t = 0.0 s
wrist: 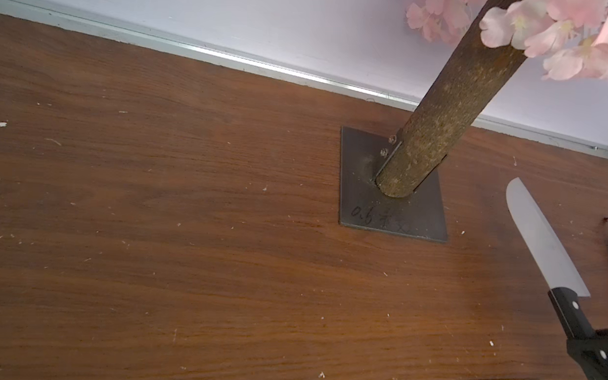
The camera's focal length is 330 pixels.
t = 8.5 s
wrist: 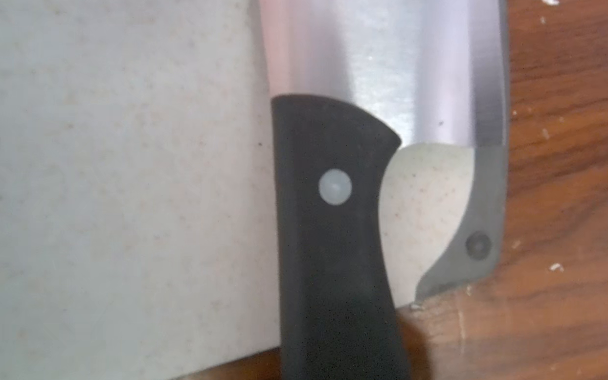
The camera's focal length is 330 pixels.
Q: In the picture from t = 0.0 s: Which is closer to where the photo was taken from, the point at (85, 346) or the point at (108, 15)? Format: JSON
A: {"value": "point at (85, 346)"}
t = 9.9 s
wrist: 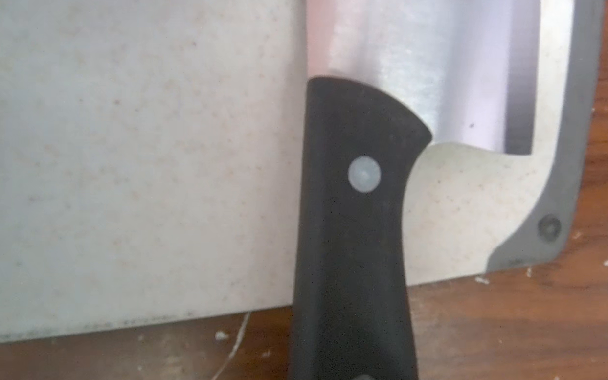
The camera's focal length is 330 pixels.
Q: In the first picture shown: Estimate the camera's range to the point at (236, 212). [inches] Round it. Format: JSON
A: {"value_in": 14}
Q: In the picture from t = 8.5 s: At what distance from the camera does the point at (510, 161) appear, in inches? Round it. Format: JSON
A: {"value_in": 4}
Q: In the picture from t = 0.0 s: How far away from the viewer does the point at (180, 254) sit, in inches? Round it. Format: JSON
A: {"value_in": 13}
